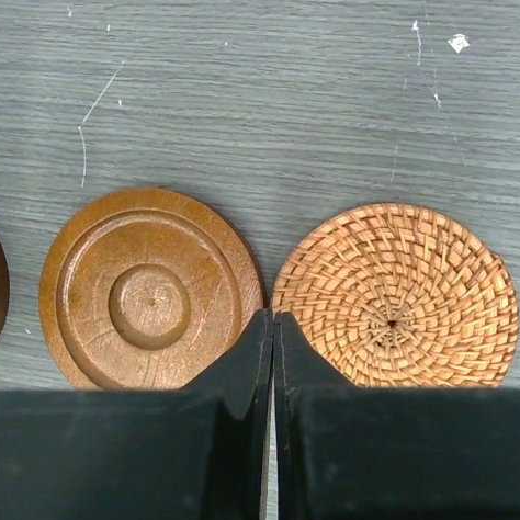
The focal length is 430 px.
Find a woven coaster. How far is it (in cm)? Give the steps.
Pixel: (393, 291)
Opposite edges: (273, 295), (515, 295)
Size in pixels = 515 - 273 = 242 px
True size ≈ 10.2 cm
Distance from the camera = focal length × true size / size in pixels = 430 × 10.2 / 242 = 18.1 cm
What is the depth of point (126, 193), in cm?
19.2
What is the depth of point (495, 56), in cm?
17.7
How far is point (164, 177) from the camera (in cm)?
20.1
